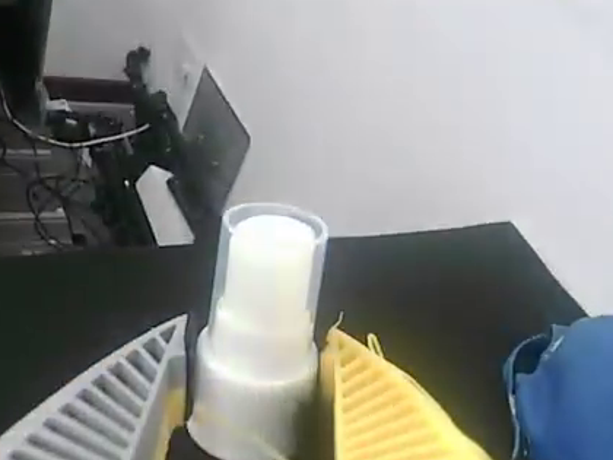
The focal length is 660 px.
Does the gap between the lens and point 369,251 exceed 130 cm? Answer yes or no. No.
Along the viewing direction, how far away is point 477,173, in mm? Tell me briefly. The camera is separated from point 477,173 by 835 mm.
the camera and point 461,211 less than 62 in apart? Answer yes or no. Yes.
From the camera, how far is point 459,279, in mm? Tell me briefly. From the lens, point 459,279 is about 705 mm away.
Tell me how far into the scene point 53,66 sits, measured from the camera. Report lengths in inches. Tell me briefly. Seen from the camera, point 53,66 lies at a depth of 72.6 in.
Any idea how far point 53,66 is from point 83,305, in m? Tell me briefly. Between point 53,66 and point 83,305, the distance is 1.525 m.
